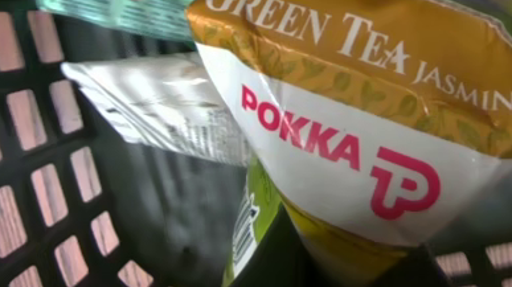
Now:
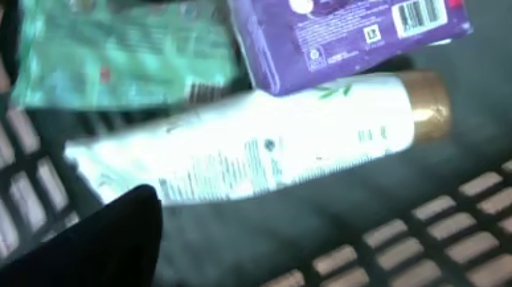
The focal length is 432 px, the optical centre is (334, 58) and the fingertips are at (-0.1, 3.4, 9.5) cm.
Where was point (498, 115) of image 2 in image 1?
out of view
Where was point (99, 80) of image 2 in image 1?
out of view
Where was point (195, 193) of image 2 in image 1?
[210, 149]
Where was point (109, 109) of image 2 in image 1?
[135, 31]
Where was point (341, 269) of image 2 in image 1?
out of view
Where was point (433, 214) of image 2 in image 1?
out of view
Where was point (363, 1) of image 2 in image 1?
out of view
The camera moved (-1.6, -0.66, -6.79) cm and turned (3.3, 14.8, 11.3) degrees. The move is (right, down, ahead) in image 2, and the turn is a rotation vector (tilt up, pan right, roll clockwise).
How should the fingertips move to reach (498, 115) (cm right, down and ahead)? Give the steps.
Same point in image 1: out of view, so can't triangulate
Depth ≈ 31.6 cm
Right of the camera = (x − centre x) × depth ÷ focal length = (498 − 334) × 31.6 ÷ 432 = 12.0 cm
Down from the camera = (y − centre y) × depth ÷ focal length = (115 − 58) × 31.6 ÷ 432 = 4.2 cm
Offset = (right, down, depth) − fingertips = (12.0, 4.2, 31.6) − (-0.1, 3.4, 9.5) = (12.1, 0.8, 22.1) cm
Between the fingers? no
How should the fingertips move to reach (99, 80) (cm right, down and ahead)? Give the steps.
Same point in image 1: out of view, so can't triangulate
Depth ≈ 23.4 cm
Right of the camera = (x − centre x) × depth ÷ focal length = (99 − 334) × 23.4 ÷ 432 = -12.7 cm
Down from the camera = (y − centre y) × depth ÷ focal length = (80 − 58) × 23.4 ÷ 432 = 1.2 cm
Offset = (right, down, depth) − fingertips = (-12.7, 1.2, 23.4) − (-0.1, 3.4, 9.5) = (-12.6, -2.2, 13.9) cm
Between the fingers? no
